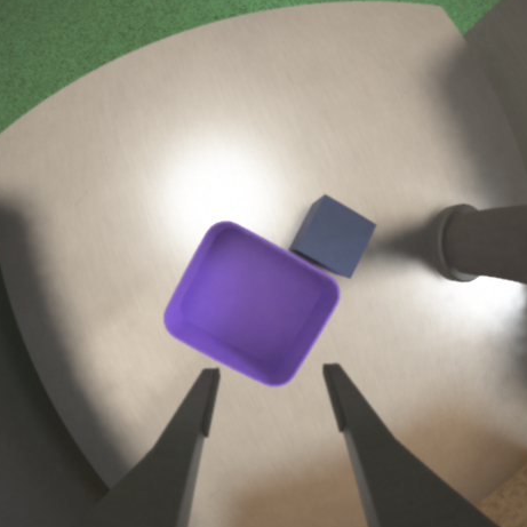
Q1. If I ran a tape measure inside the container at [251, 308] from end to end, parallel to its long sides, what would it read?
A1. 0.115 meters

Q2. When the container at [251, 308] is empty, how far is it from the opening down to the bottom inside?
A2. 0.051 meters

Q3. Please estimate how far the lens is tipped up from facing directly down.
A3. 4 deg

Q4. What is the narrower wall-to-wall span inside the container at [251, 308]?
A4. 0.101 meters

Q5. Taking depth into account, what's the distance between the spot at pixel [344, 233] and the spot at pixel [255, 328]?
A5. 0.124 meters

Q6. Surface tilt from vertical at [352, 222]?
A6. 90 deg

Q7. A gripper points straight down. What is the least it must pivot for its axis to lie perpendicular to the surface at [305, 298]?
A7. 0 deg

